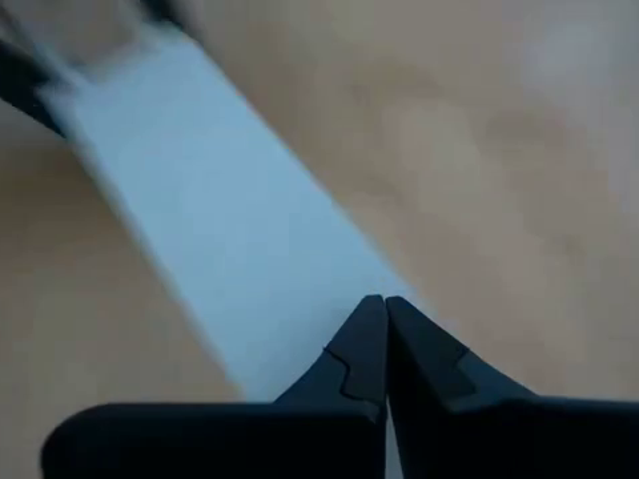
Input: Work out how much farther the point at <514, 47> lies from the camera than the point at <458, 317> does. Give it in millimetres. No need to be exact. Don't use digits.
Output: forty-one millimetres
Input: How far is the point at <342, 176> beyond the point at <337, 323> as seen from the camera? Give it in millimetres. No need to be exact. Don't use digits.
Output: fifty-nine millimetres
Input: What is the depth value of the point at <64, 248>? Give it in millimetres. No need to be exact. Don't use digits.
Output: one hundred sixty-three millimetres
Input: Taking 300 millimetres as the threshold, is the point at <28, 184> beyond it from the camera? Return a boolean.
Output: false
